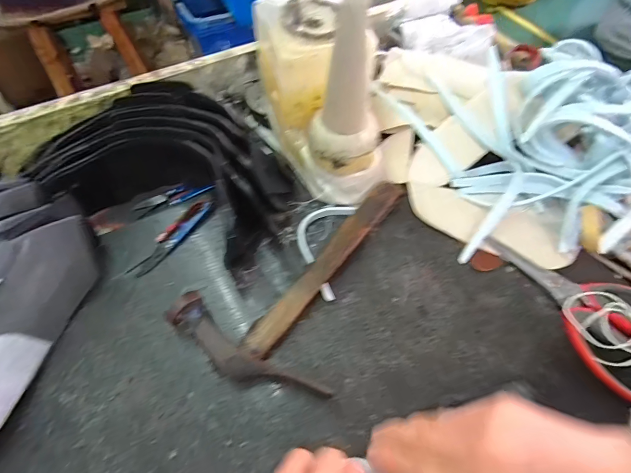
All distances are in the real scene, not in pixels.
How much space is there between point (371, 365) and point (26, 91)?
1.708m

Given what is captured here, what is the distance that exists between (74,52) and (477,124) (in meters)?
1.894

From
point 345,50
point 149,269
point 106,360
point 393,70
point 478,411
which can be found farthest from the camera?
point 393,70

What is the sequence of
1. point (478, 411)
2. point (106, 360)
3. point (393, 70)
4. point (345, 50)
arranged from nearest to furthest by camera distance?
point (478, 411), point (345, 50), point (106, 360), point (393, 70)

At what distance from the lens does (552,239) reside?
14.05 inches

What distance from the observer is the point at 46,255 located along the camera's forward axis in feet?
0.953

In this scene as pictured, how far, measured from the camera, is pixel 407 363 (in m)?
0.296

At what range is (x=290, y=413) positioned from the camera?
0.903 ft

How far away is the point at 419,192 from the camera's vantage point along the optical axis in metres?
0.377

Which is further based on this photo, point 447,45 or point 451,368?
point 447,45

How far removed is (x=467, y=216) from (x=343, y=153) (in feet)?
0.494

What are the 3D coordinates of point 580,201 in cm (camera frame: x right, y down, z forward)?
(26.1, -3.5, 33.5)

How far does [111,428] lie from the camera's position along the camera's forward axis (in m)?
0.270

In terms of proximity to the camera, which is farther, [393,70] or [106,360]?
[393,70]

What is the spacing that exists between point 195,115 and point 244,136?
0.060 meters

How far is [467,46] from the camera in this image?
44.5 cm

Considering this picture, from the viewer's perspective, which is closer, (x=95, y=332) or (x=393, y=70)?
(x=95, y=332)

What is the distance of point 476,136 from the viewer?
0.377 metres

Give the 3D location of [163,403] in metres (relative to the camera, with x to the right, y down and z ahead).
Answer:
(-0.123, 0.135, 0.280)

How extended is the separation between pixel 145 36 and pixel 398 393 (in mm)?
1811

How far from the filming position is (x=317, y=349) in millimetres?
300

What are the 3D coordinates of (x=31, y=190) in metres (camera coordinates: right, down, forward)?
(-0.252, -0.041, 0.308)

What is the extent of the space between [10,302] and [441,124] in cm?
44.5
